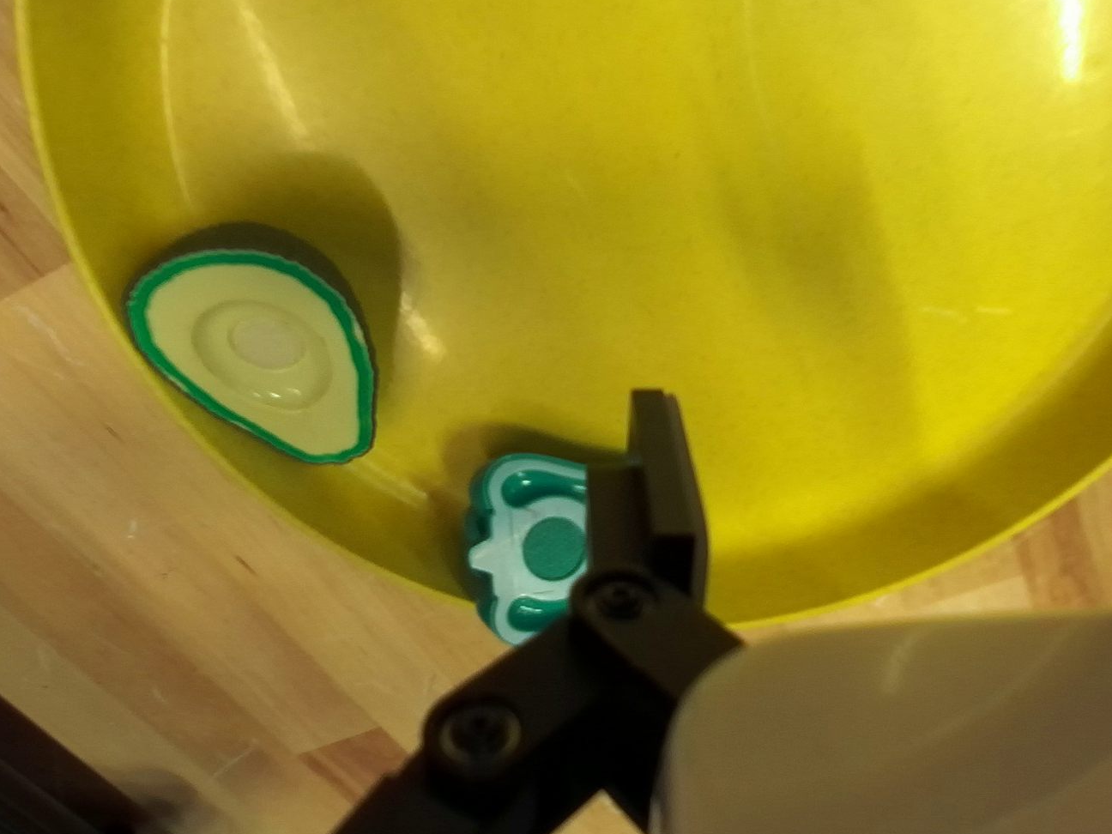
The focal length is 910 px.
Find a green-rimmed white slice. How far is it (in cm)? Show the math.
Pixel: (243, 313)
Edges: (152, 269), (374, 391)
Span in the image = sqrt((374 - 152)^2 + (391 - 269)^2) = 253 px
Actual span ≈ 5.2 cm
Distance from the camera = focal length * actual span / span in the image = 910 * 5.2 / 253 = 18.7 cm
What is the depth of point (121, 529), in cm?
26.1
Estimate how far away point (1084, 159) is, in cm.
19.8
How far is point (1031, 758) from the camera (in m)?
0.066
